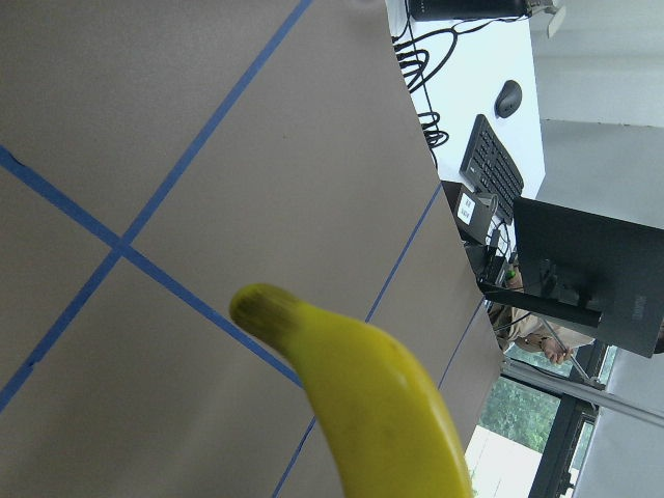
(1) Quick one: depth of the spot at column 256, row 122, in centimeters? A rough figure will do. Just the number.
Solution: 46
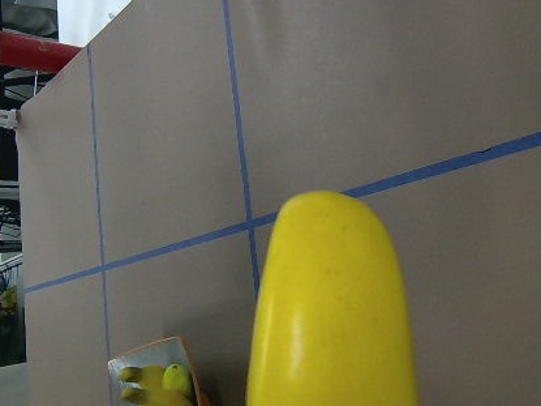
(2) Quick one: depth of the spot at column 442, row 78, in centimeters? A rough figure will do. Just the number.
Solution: 51
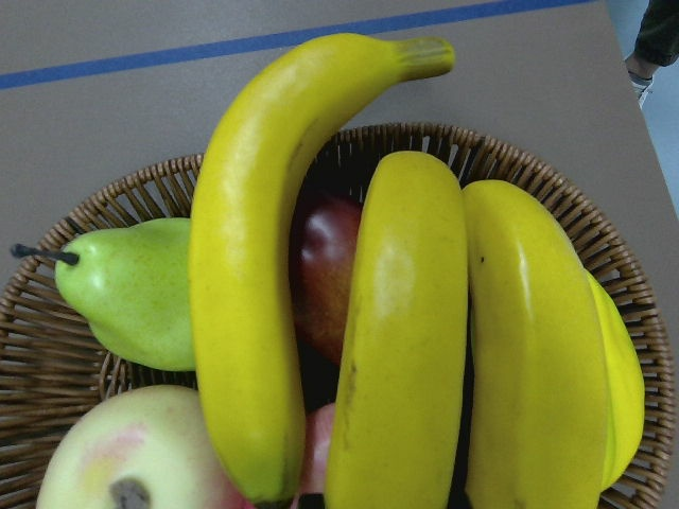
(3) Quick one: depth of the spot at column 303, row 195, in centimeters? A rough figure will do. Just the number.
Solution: 18
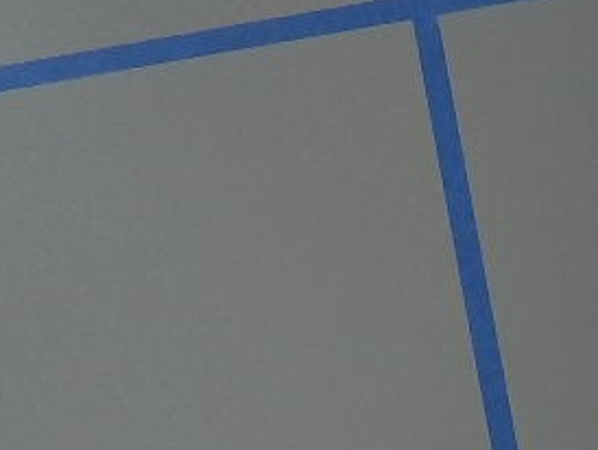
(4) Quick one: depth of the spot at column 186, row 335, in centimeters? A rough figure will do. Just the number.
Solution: 40
